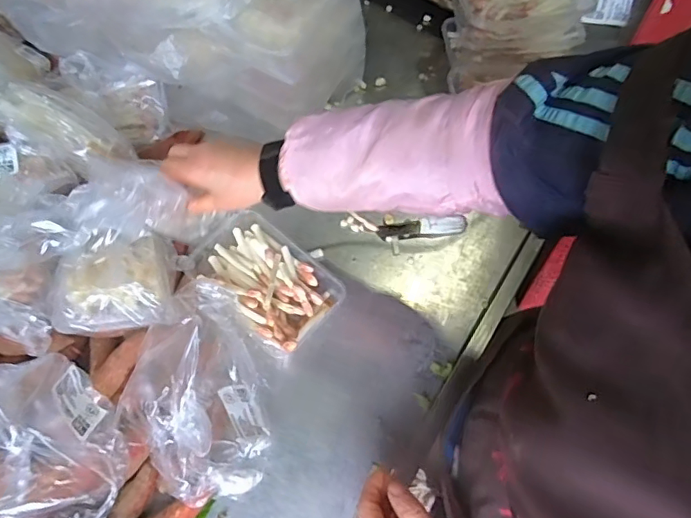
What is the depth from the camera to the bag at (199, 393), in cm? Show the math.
Edge pixels: (199, 279), (199, 507)
Real size parallel to the image plane: about 22.0 cm
Size in the image = 507 - 279 = 228 px
Focal length: about 520 px
Depth = focal length * real size / size in the image = 520 * 22.0 / 228 = 50.2 cm
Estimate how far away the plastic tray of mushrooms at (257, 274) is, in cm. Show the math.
Edge pixels: (214, 231), (317, 324)
Real size parallel to the image plane: about 16.1 cm
Size in the image = sqrt((317 - 214)^2 + (324 - 231)^2) = 139 px
Depth = focal length * real size / size in the image = 520 * 16.1 / 139 = 60.2 cm
